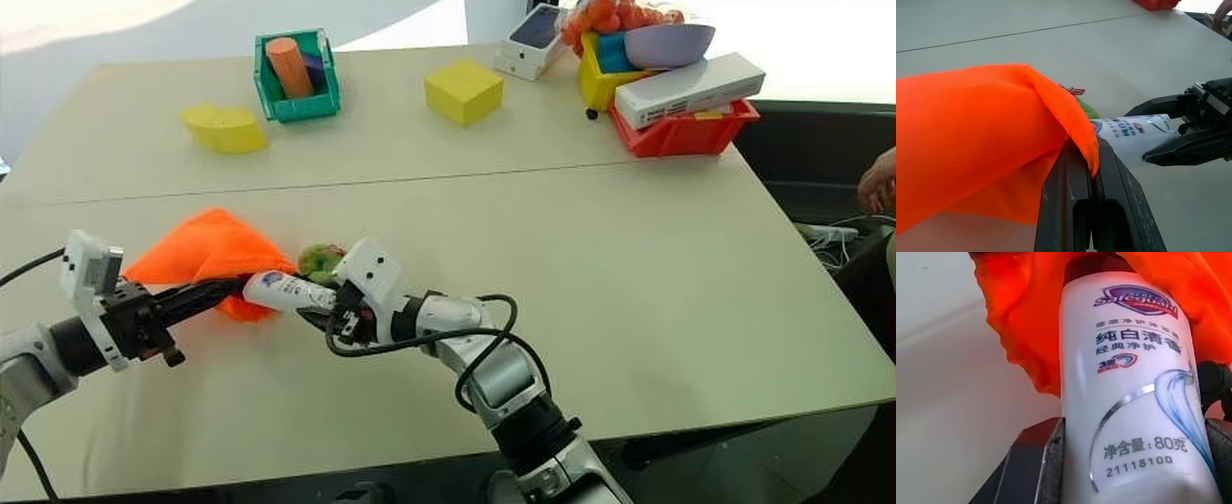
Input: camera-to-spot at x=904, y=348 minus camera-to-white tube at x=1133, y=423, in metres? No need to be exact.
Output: How much farther the spot at x=904, y=348 is than the white tube at x=1133, y=423 from the camera: 0.20 meters.
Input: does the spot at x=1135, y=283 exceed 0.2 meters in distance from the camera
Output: no
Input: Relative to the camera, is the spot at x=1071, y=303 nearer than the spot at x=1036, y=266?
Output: yes
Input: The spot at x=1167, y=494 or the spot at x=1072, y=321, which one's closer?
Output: Comparing the spot at x=1072, y=321 and the spot at x=1167, y=494, the smaller distance from the camera belongs to the spot at x=1167, y=494.
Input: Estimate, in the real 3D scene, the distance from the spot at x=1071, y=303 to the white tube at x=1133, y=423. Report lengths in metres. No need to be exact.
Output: The spot at x=1071, y=303 and the white tube at x=1133, y=423 are 0.05 meters apart.
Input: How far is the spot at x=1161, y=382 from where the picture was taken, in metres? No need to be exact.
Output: The spot at x=1161, y=382 is at a depth of 0.09 meters.
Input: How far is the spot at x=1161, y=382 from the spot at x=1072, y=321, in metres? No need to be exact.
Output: The direct distance between the spot at x=1161, y=382 and the spot at x=1072, y=321 works out to 0.04 meters.
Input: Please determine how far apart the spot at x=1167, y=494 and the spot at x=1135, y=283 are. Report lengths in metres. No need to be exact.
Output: A straight line from the spot at x=1167, y=494 to the spot at x=1135, y=283 would be 0.07 meters long.
